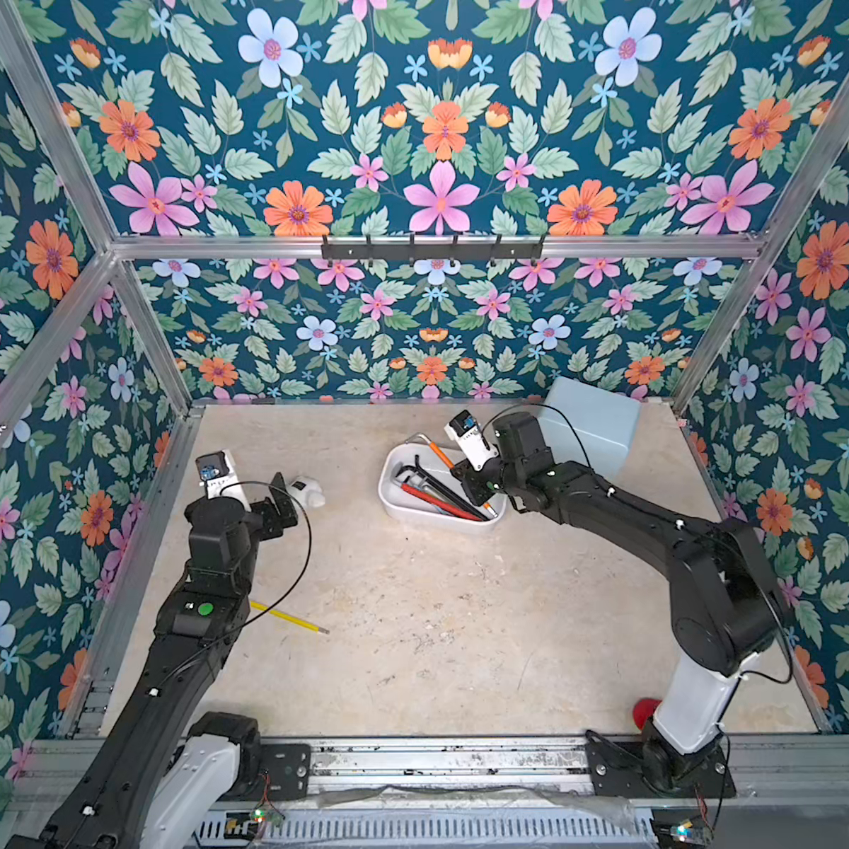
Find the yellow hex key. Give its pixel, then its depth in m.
(315, 627), 0.895 m
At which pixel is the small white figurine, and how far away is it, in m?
(306, 489), 1.028 m
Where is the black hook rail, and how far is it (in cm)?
(427, 247), 93.6 cm
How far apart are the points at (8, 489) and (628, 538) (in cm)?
84.2
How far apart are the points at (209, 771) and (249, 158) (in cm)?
87.4
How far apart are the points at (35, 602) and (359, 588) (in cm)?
50.8
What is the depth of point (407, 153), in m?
0.838
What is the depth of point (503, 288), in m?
1.038
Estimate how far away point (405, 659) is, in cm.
86.4
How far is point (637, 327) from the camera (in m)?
1.111
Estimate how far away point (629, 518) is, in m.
0.591
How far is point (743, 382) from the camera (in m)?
1.041
